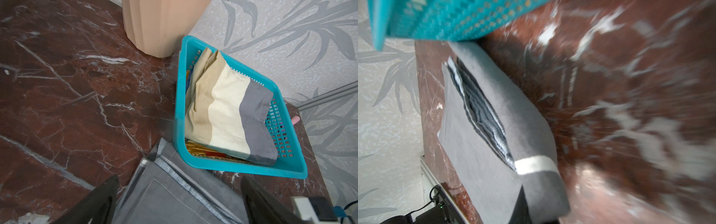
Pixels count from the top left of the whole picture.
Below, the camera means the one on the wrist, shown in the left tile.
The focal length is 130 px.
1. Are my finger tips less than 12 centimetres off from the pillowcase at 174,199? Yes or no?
no
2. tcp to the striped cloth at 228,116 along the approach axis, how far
21.0 centimetres
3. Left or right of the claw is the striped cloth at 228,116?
right
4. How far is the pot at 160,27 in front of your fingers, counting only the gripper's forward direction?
24.3 centimetres
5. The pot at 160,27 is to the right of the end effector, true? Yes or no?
no
